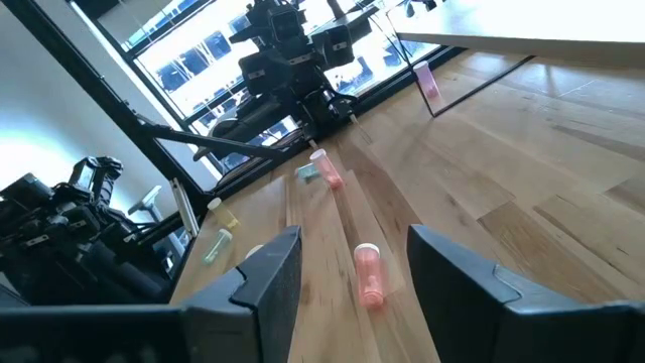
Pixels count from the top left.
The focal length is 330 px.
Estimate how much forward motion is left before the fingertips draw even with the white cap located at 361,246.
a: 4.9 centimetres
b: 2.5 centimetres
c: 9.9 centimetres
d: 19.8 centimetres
d: 19.8 centimetres
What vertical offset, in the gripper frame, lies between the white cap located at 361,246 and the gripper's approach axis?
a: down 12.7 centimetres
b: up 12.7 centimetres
a: down 12.7 centimetres
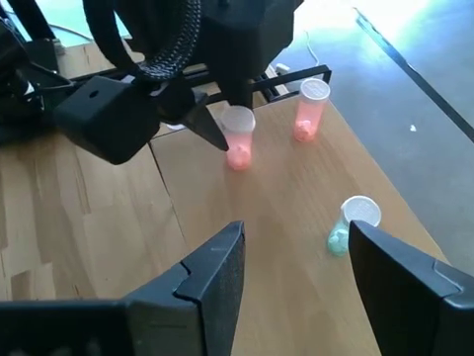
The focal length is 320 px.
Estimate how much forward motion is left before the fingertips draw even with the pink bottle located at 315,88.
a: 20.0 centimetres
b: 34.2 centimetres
a: 20.0 centimetres
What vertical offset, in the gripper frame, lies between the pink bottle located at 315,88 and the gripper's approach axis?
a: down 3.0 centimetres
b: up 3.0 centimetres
b: up 3.0 centimetres
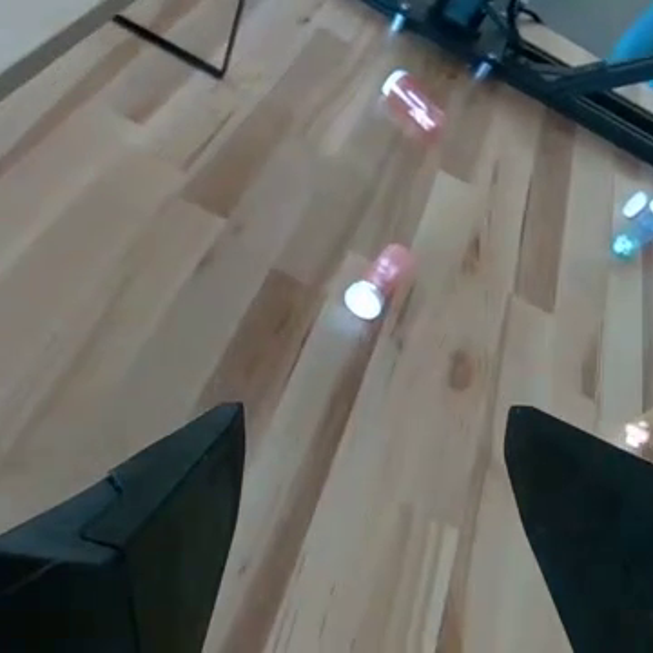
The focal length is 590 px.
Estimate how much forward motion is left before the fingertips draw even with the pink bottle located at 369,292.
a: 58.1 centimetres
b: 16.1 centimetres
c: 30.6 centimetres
c: 30.6 centimetres
